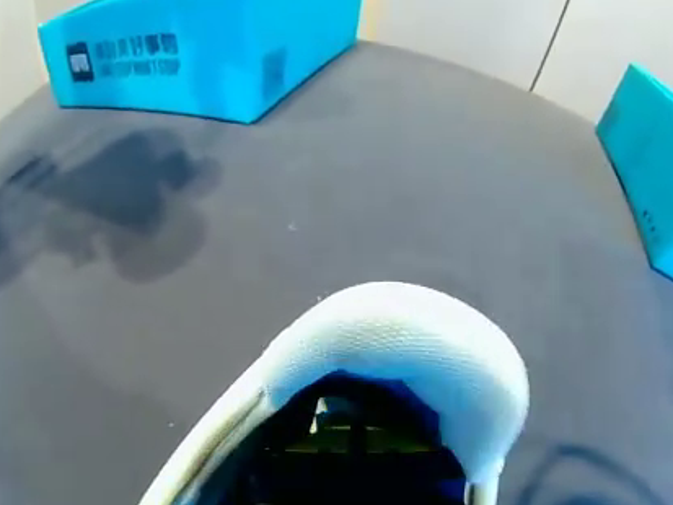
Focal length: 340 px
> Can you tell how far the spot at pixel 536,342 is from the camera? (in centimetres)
Close to 17.7 centimetres.
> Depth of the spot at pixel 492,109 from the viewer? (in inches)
Roughly 14.6 inches from the viewpoint.
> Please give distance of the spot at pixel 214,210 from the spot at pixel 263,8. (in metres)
0.170 metres
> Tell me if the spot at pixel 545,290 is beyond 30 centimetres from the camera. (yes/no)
no
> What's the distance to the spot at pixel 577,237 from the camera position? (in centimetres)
That's 24.1 centimetres.
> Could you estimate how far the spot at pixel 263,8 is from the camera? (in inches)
About 8.7 inches.
